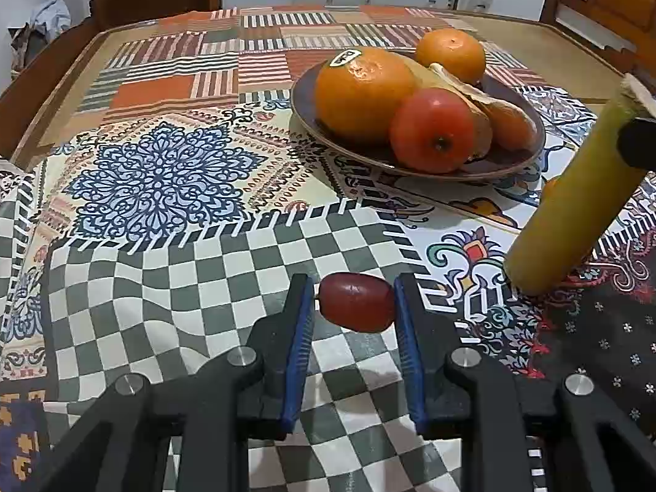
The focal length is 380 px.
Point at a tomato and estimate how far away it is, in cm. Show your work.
Pixel: (432, 131)
Edges: (389, 130), (475, 130)
Size in pixels = 475 - 389 = 86 px
Actual size ≈ 4.7 cm
Depth = focal length · actual size / size in pixels = 380 · 4.7 / 86 = 20.8 cm
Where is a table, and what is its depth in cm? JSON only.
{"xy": [514, 39], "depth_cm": 119.5}
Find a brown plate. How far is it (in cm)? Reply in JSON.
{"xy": [523, 158], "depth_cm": 23.1}
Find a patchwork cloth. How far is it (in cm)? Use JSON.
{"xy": [158, 174], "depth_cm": 23.0}
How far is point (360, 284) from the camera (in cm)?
11.5
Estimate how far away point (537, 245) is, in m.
0.16
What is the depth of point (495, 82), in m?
0.32
